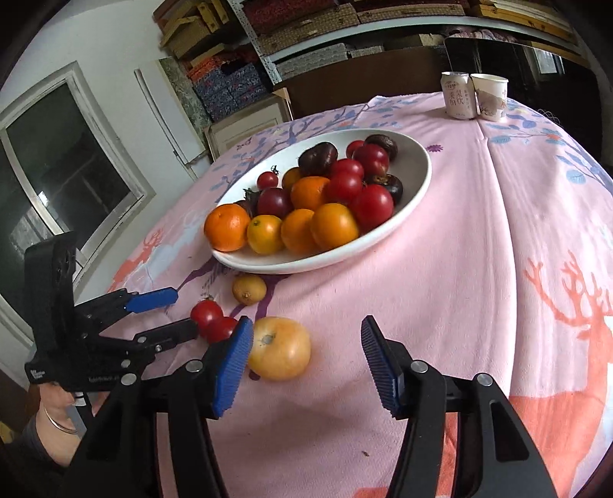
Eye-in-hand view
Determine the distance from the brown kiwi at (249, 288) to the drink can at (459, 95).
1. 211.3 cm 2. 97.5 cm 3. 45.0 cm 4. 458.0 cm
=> 3. 45.0 cm
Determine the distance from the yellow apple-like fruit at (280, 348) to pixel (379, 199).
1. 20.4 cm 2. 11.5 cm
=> 2. 11.5 cm
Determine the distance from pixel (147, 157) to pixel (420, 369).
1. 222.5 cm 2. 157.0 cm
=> 2. 157.0 cm
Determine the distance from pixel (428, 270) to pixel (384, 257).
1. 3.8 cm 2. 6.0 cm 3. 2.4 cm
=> 1. 3.8 cm
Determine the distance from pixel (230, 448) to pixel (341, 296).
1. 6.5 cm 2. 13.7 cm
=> 2. 13.7 cm
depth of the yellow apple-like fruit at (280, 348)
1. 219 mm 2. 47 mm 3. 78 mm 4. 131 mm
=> 4. 131 mm
